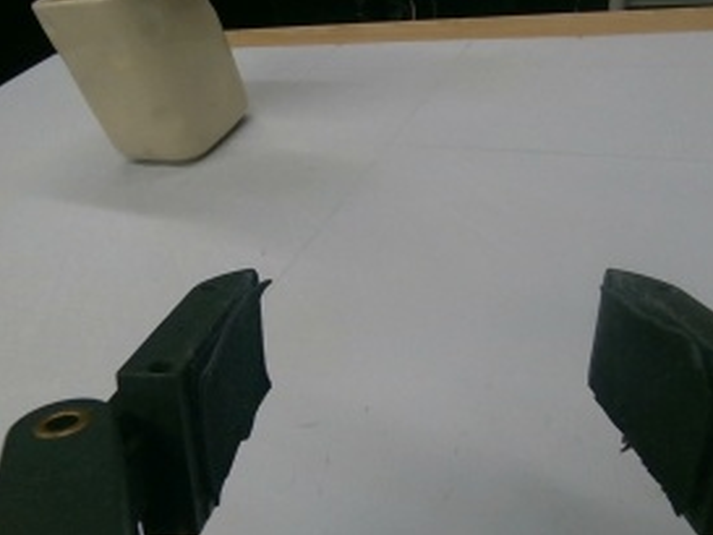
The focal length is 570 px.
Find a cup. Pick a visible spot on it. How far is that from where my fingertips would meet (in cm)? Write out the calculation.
Where the fingertips would meet: pixel (428, 327), depth ≈ 11.2 cm
Cup: pixel (144, 66), depth ≈ 32.7 cm
Ahead = object depth − fingertip depth = 32.7 − 11.2 = 21.5 cm
Right of the fingertips ≈ -14.7 cm
Down from the fingertips ≈ -13.9 cm
Total distance = √(ahead² + right² + down²) = √(21.5² + (-14.7)² + (-13.9)²) = 29.5 cm
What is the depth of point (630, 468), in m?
0.169
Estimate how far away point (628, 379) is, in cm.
9.0
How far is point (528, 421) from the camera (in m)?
0.188
